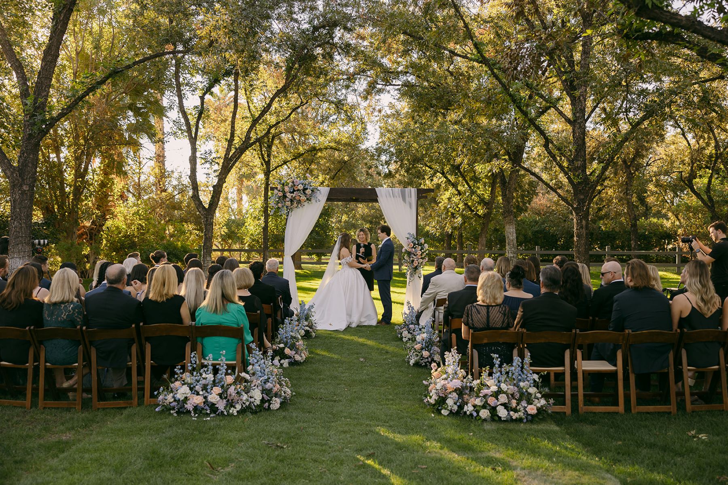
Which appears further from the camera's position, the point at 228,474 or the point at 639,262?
the point at 639,262

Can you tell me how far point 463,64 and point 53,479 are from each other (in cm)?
1500

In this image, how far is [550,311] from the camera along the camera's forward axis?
17.1 feet

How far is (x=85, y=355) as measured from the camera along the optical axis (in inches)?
213

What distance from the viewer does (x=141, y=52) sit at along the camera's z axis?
1182 centimetres

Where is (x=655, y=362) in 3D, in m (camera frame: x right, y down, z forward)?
(2.74, 1.13, 5.20)

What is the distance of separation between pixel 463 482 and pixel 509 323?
6.73ft

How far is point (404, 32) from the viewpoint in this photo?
43.7ft

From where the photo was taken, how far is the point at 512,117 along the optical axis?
12914mm

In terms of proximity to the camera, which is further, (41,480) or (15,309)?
(15,309)

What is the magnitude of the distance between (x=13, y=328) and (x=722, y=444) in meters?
6.23

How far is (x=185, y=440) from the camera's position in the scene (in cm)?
445

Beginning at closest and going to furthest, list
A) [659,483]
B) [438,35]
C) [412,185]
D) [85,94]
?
[659,483], [85,94], [438,35], [412,185]

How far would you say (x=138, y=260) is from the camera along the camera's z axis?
7602 millimetres

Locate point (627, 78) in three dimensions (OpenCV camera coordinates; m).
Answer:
(4.82, -3.00, 10.12)

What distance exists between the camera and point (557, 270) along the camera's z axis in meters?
5.31

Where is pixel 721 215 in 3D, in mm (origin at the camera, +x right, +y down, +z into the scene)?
(14854, -1119, 22984)

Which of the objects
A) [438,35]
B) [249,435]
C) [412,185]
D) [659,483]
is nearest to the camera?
[659,483]

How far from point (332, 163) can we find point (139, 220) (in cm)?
747

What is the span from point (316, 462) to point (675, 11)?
5.03m

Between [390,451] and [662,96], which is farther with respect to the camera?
[662,96]

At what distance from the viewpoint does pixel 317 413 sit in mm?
5285

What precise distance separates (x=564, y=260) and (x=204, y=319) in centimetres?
479
